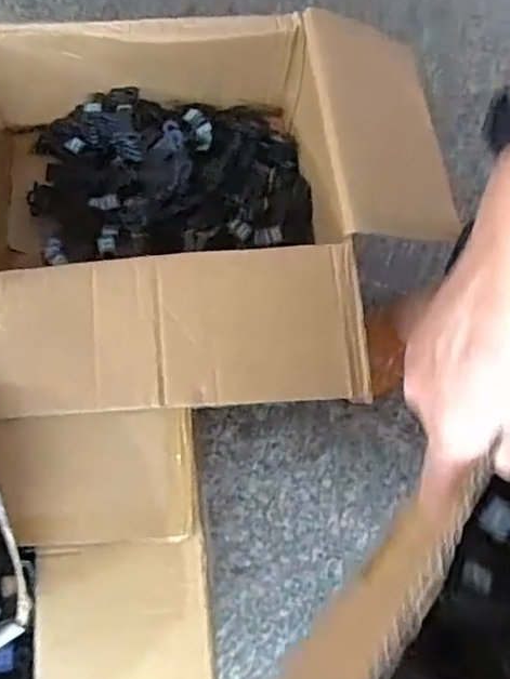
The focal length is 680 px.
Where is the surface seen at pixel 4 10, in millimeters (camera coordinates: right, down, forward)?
(-407, -536, 1026)

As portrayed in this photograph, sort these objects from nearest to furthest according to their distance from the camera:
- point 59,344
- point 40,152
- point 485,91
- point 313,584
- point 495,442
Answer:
1. point 495,442
2. point 59,344
3. point 313,584
4. point 40,152
5. point 485,91

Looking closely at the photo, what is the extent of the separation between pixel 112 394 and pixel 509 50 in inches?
33.85

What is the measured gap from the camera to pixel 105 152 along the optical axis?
859 mm

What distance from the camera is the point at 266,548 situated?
2.762 ft

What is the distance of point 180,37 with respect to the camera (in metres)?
0.78

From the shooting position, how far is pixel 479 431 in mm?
284

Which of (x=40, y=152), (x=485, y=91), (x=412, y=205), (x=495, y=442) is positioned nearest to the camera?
(x=495, y=442)

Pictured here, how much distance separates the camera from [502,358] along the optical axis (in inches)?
10.91

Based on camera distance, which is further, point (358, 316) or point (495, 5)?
point (495, 5)

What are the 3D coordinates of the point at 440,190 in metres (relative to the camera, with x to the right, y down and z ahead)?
(0.208, -0.169, 0.775)

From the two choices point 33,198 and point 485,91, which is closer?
point 33,198

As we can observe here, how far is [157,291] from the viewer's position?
0.66 metres

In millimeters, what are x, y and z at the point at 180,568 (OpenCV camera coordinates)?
(-67, 200, 620)

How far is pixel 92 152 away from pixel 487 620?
27.11 inches

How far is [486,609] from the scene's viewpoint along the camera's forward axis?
47.4cm

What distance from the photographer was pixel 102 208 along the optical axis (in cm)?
86.4

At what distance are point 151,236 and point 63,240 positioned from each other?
0.13 meters

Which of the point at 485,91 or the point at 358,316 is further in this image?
the point at 485,91

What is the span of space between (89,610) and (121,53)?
2.024 ft

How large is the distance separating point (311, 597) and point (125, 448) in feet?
1.04

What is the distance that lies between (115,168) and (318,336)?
0.38 meters

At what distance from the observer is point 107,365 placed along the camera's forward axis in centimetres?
63.9
